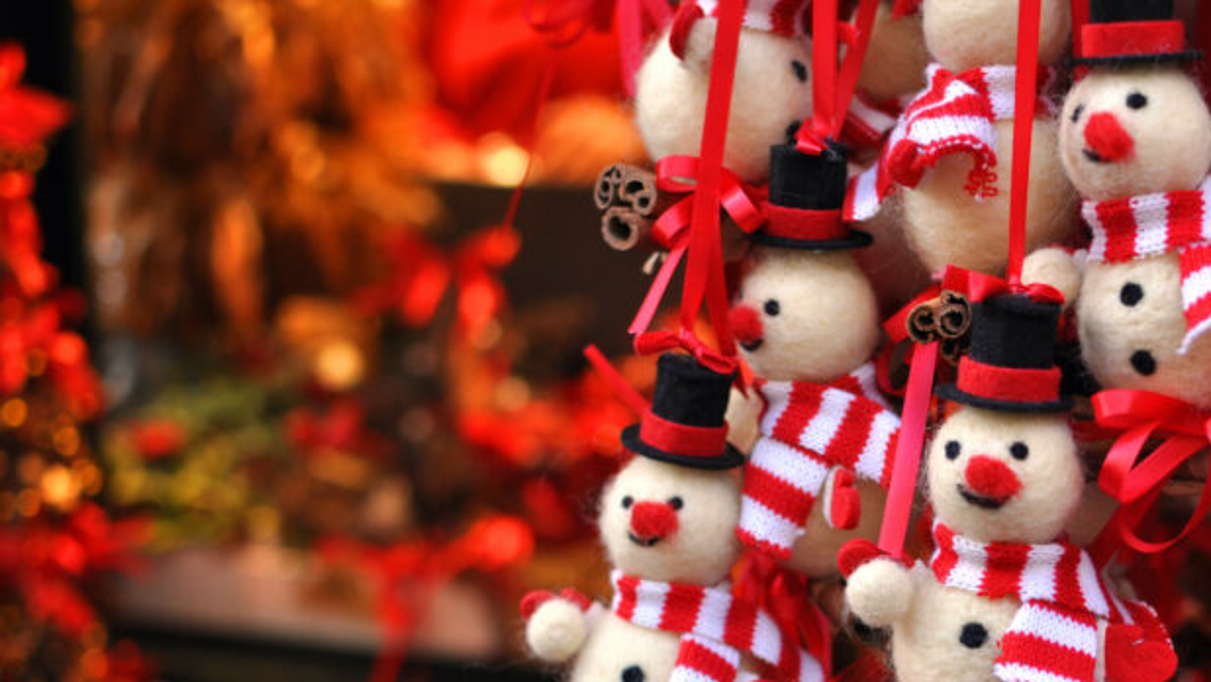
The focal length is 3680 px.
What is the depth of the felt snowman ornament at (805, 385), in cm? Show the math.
Edge pixels: (792, 139), (808, 577)
Physical size ~ 10.3 cm
Size in the image = sqrt((808 - 792)**2 + (577 - 139)**2) = 438 px
Distance = focal length * physical size / size in the image = 3680 * 10.3 / 438 = 86.5 cm
